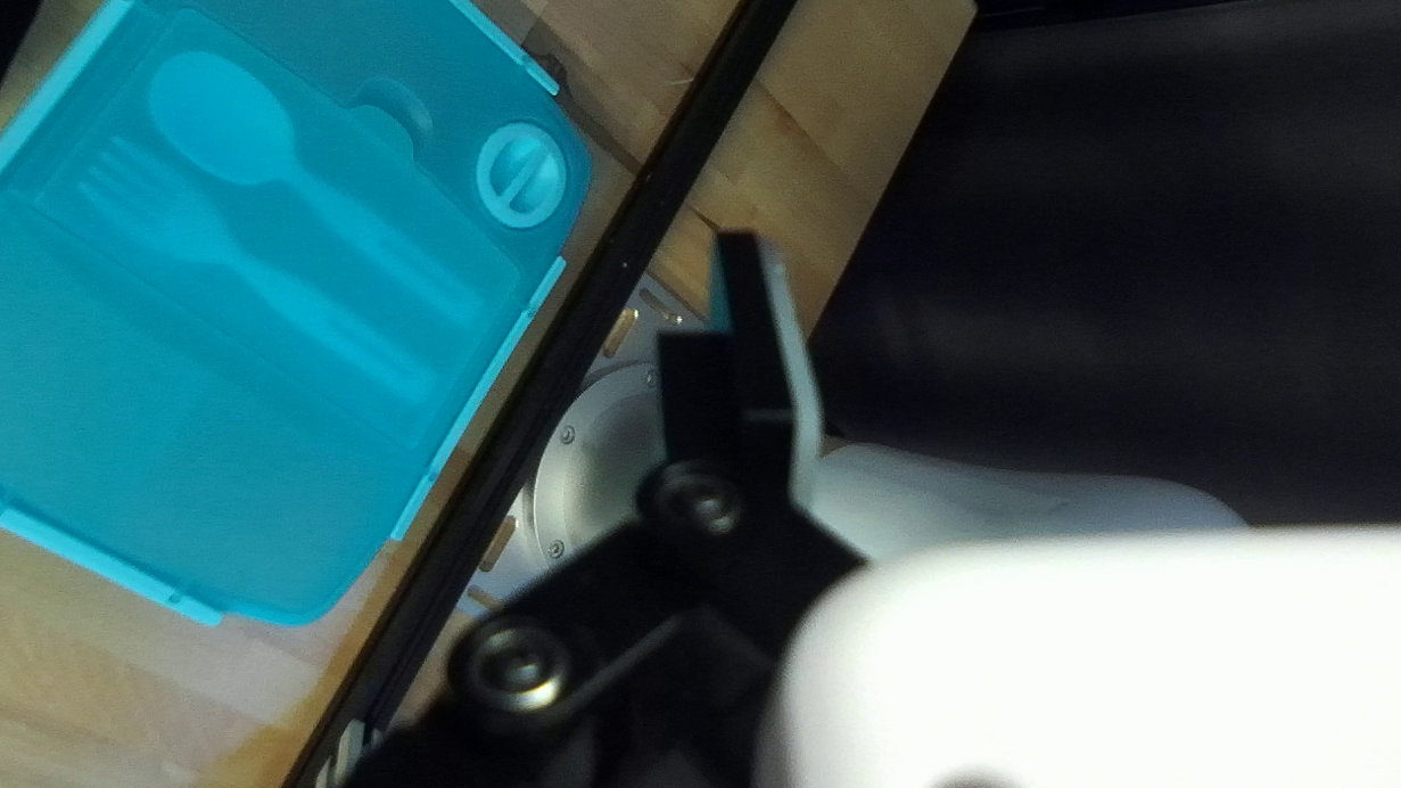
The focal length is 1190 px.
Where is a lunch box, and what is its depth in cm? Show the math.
Pixel: (215, 289)
Edge pixels: (28, 99), (456, 444)
Apparent size = √((456 − 28)² + (444 − 99)²) = 550 px
True size ≈ 19.4 cm
Distance = focal length × true size / apparent size = 1190 × 19.4 / 550 = 42.0 cm
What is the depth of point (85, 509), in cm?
38.6
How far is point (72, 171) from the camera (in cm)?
37.5
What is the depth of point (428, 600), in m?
0.53
